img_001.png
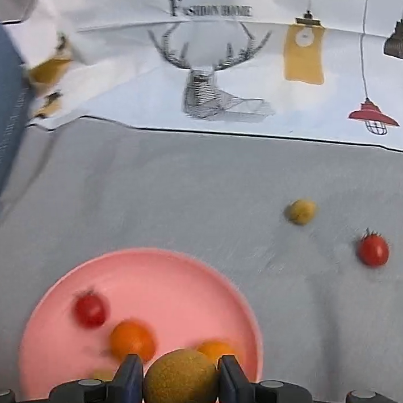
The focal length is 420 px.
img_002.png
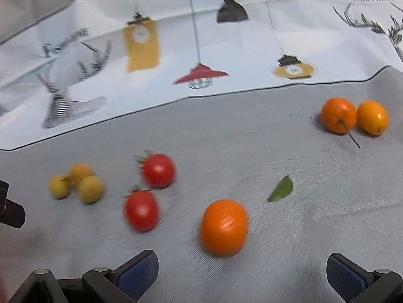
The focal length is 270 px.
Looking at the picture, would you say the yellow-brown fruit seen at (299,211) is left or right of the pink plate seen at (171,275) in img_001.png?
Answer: right
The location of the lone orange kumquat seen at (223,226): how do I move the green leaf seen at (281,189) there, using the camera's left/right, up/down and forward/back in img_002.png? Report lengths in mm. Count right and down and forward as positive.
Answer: (-46, 25, -52)
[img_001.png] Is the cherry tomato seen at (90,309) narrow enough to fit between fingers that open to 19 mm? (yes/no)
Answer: No
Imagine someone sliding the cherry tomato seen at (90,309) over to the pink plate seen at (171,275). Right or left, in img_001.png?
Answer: right
